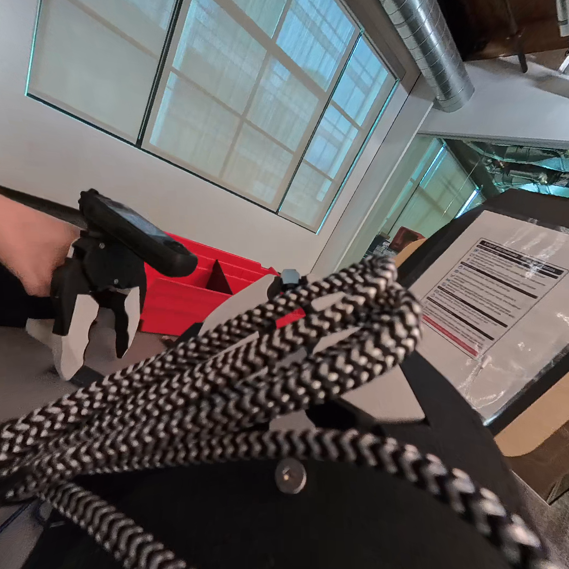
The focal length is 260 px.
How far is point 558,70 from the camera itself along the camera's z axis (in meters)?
2.25

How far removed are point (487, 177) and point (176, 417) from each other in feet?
19.75

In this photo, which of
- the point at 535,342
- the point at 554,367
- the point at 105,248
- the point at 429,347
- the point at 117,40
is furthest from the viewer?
the point at 117,40

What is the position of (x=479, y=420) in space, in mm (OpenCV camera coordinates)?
(47, 33, 61)

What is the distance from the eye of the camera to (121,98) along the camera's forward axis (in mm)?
2248

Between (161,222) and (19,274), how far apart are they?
276.3cm

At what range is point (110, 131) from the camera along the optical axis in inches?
90.81

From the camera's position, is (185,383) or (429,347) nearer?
(185,383)

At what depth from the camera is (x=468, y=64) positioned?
9.546 ft

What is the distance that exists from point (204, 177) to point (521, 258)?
9.464 feet

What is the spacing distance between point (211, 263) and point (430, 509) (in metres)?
0.59

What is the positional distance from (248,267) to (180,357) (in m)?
0.60

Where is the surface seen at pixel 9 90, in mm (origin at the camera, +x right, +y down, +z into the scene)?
(-1896, -1332, 1932)

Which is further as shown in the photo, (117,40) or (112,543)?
(117,40)

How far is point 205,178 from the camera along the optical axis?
9.172 feet

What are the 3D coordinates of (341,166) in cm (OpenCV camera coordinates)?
(73.8, -152.5, 345.9)

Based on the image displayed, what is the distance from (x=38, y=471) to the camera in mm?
53

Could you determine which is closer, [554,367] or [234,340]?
[234,340]

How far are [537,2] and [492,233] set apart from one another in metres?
3.62

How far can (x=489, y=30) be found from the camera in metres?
2.78

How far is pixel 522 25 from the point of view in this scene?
101.65 inches

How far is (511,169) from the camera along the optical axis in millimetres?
3521

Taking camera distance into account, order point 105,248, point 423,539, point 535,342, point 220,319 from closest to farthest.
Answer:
point 423,539 → point 220,319 → point 105,248 → point 535,342
